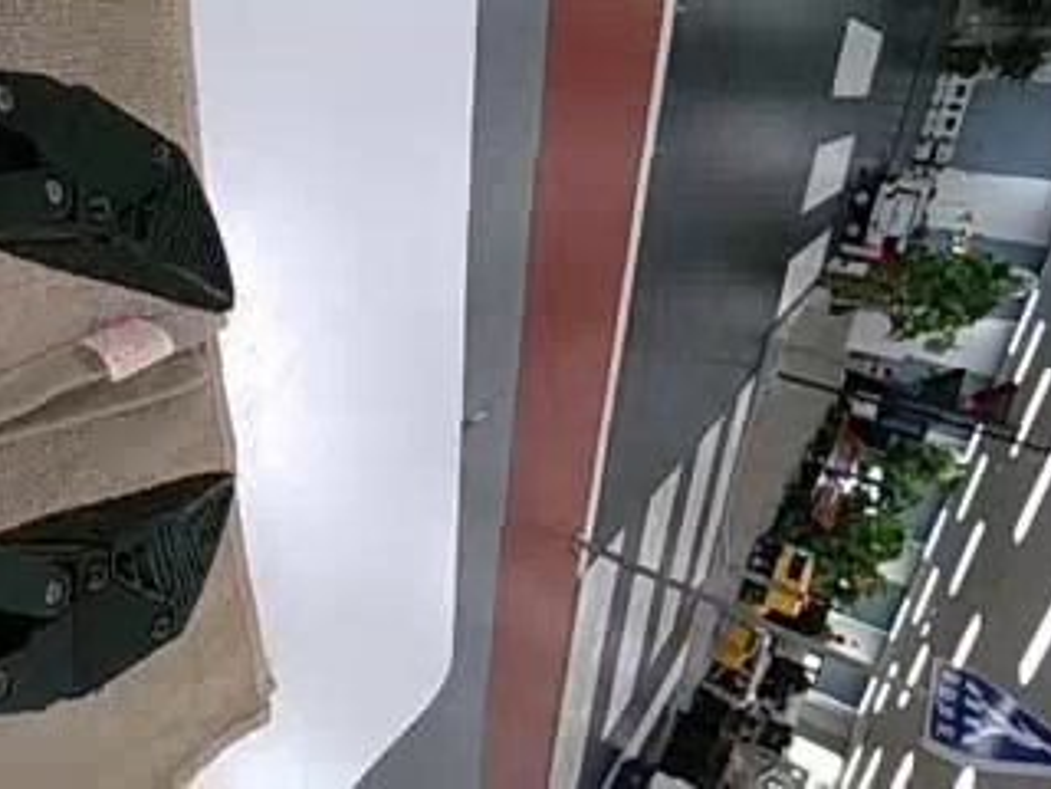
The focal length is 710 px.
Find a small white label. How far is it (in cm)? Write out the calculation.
Location: (133, 343)
Edges: (103, 360), (161, 330)
Apparent span = √((161 - 103)² + (360 - 330)²) = 65 px
Physical span ≈ 2.7 cm
Distance from the camera = focal length × physical span / apparent span = 710 × 2.7 / 65 = 29.5 cm
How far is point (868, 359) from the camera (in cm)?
921.3
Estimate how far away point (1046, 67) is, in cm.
1032.0
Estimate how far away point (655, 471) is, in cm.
426.4
